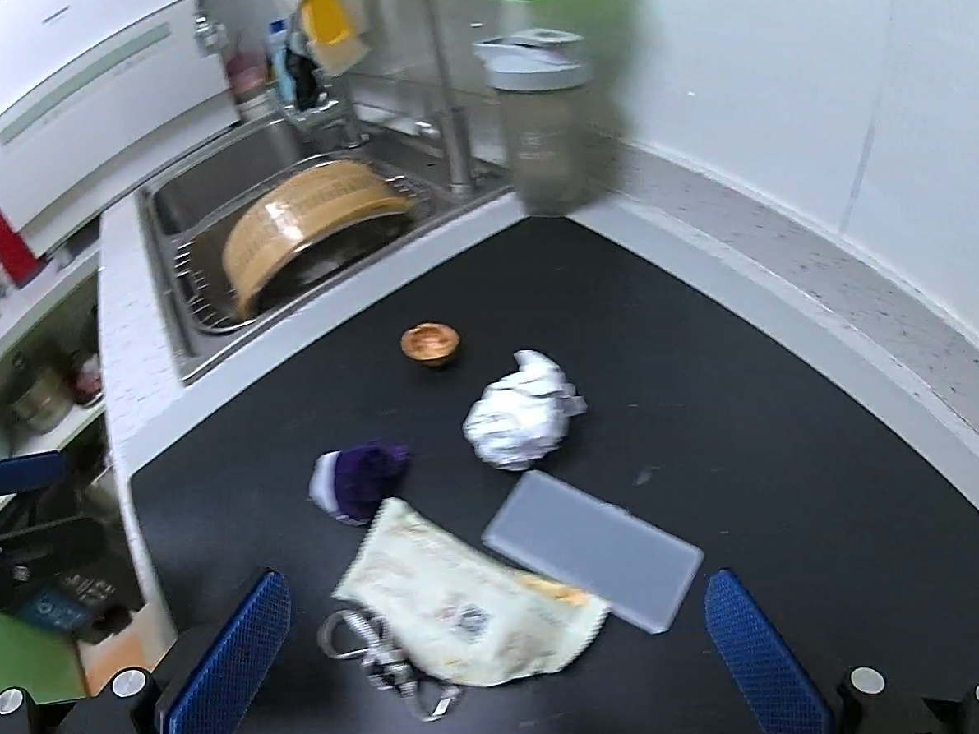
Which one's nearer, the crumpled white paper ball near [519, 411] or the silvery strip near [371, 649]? the silvery strip
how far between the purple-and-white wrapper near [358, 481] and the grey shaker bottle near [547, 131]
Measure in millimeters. approximately 320 mm
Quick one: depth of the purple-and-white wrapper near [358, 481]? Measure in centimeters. approximately 27.4 cm
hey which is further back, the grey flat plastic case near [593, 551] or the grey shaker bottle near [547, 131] the grey shaker bottle
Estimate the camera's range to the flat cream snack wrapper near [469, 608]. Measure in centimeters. approximately 22.8 cm
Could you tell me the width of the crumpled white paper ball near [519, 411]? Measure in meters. approximately 0.067 m
